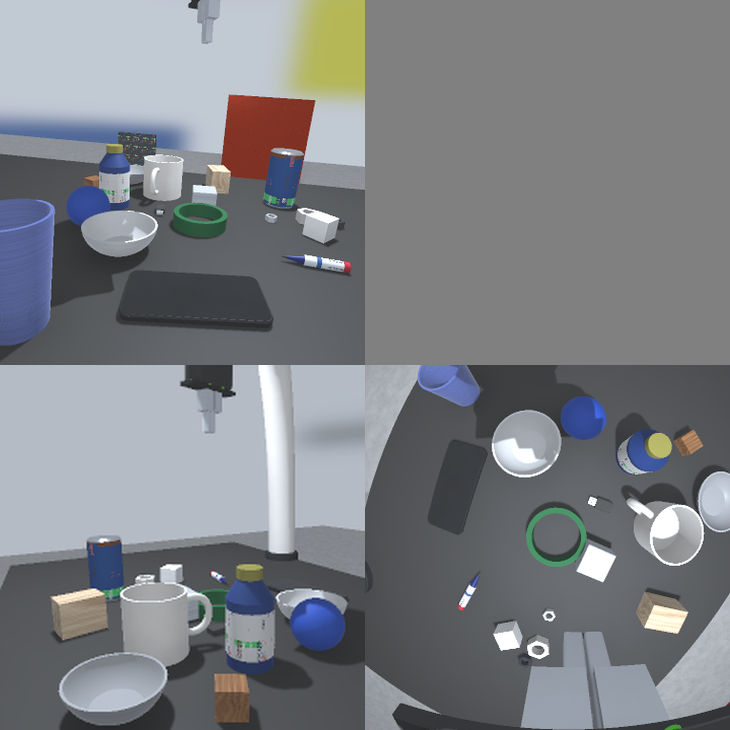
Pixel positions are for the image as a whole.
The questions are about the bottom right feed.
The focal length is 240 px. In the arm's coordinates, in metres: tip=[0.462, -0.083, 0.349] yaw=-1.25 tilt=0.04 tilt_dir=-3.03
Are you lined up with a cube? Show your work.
Cube: pixel (595, 561)
Spot straight below the gripper: (570, 532)
Offset right in the picture ≈ 0.037 m
Offset up in the picture ≈ -0.035 m
Picture right, in the arm's axes = (cos(yaw), sin(yaw)) = (cos(-1.25), sin(-1.25)) = (0.315, -0.949)
Picture up, in the arm's axes = (-sin(yaw), cos(yaw)) = (0.949, 0.315)
Move = offset right × picture right + offset up × picture up = 0.037 × (0.315, -0.949) + (-0.035) × (0.949, 0.315) = (-0.022, -0.046) m
Goal = tip + move = (0.462, -0.083) + (-0.022, -0.046) = (0.440, -0.129) m
Length of the move = √((-0.022)² + (-0.046)²) = 0.051 m
Lined up (within 0.02 m)? 0.051 ≥ 0.02, so no
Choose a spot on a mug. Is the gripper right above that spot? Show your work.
Mug: pixel (668, 531)
Spot straight below the gripper: (570, 532)
Offset right in the picture ≈ 0.168 m
Offset up in the picture ≈ 0.005 m
Picture right, in the arm's axes = (cos(yaw), sin(yaw)) = (cos(-1.25), sin(-1.25)) = (0.315, -0.949)
Picture up, in the arm's axes = (-sin(yaw), cos(yaw)) = (0.949, 0.315)
Move = offset right × picture right + offset up × picture up = 0.168 × (0.315, -0.949) + 0.005 × (0.949, 0.315) = (0.058, -0.158) m
Goal = tip + move = (0.462, -0.083) + (0.058, -0.158) = (0.520, -0.241) m
Length of the move = √(0.058² + (-0.158)²) = 0.168 m
Lined up (within 0.02 m)? 0.168 ≥ 0.02, so no
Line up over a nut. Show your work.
Nut: pixel (549, 611)
Spot straight below the gripper: (570, 532)
Offset right in the picture ≈ -0.035 m
Offset up in the picture ≈ -0.140 m
Picture right, in the arm's axes = (cos(yaw), sin(yaw)) = (cos(-1.25), sin(-1.25)) = (0.315, -0.949)
Picture up, in the arm's axes = (-sin(yaw), cos(yaw)) = (0.949, 0.315)
Move = offset right × picture right + offset up × picture up = -0.035 × (0.315, -0.949) + (-0.140) × (0.949, 0.315) = (-0.144, -0.011) m
Goal = tip + move = (0.462, -0.083) + (-0.144, -0.011) = (0.318, -0.094) m
Length of the move = √((-0.144)² + (-0.011)²) = 0.144 m
Lined up before the move (within 0.02 m)? 0.144 ≥ 0.02, so no
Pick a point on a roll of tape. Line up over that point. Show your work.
Roll of tape: pixel (551, 559)
Spot straight below the gripper: (570, 532)
Offset right in the picture ≈ -0.031 m
Offset up in the picture ≈ -0.042 m
Picture right, in the arm's axes = (cos(yaw), sin(yaw)) = (cos(-1.25), sin(-1.25)) = (0.315, -0.949)
Picture up, in the arm's axes = (-sin(yaw), cos(yaw)) = (0.949, 0.315)
Move = offset right × picture right + offset up × picture up = -0.031 × (0.315, -0.949) + (-0.042) × (0.949, 0.315) = (-0.050, 0.016) m
Goal = tip + move = (0.462, -0.083) + (-0.050, 0.016) = (0.412, -0.067) m
Length of the move = √((-0.050)² + 0.016²) = 0.052 m
Lined up before the move (within 0.02 m)? 0.052 ≥ 0.02, so no
